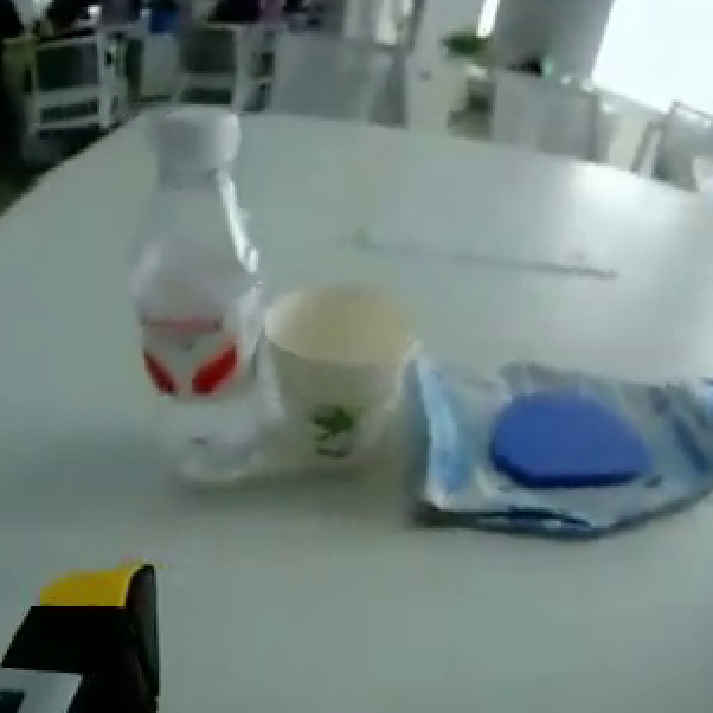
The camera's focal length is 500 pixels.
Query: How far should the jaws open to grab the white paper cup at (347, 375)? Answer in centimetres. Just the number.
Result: 5.9
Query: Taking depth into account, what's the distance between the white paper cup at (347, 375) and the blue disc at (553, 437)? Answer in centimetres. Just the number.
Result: 14.7
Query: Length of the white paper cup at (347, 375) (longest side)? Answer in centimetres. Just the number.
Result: 9.1
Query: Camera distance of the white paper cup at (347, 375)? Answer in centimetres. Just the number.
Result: 21.5
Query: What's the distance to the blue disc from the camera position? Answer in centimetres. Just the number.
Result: 30.0
